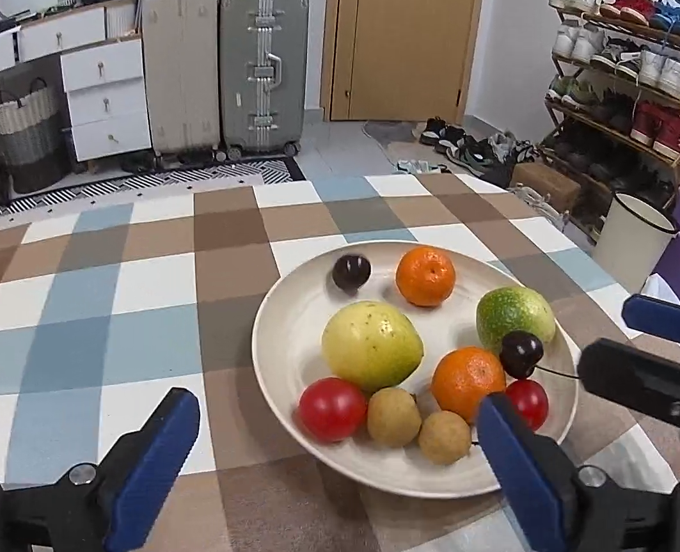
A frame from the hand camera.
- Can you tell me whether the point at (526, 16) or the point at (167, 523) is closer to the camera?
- the point at (167, 523)
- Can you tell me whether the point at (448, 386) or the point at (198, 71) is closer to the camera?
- the point at (448, 386)
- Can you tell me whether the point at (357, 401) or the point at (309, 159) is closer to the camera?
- the point at (357, 401)
